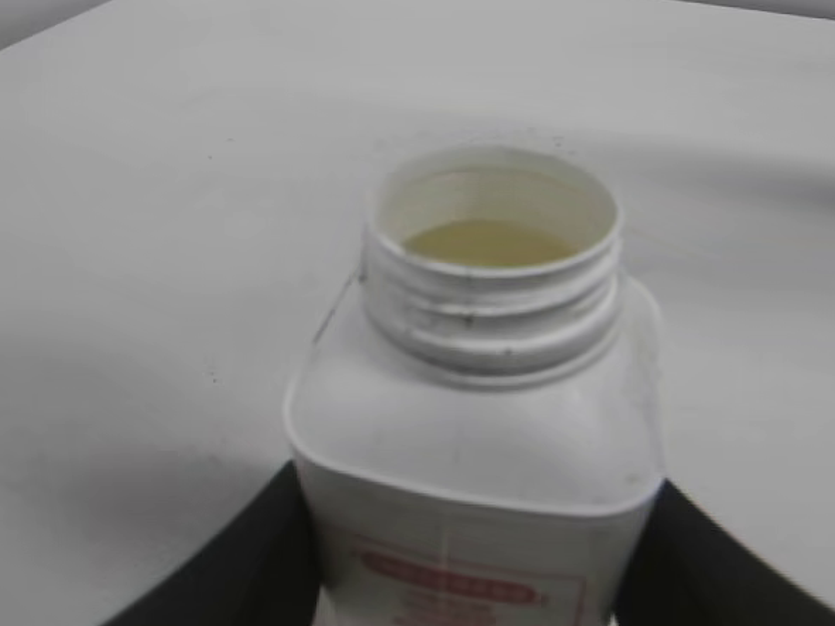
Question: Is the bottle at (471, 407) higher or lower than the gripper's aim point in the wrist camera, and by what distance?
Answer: Up by 2.9 cm

